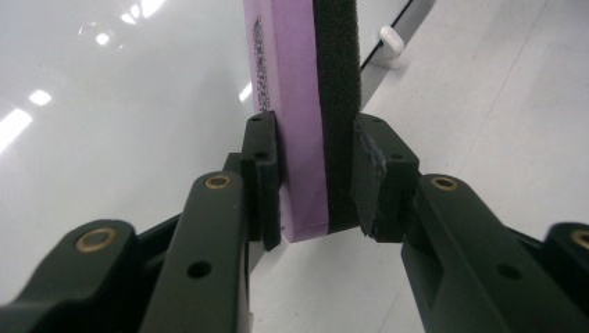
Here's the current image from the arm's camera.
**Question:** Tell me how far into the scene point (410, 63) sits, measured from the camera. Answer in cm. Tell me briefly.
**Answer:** 24.5 cm from the camera.

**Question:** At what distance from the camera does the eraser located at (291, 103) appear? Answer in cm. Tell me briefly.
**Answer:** The depth is 9.2 cm.

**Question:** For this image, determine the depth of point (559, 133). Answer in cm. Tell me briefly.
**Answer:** Its depth is about 18.9 cm.

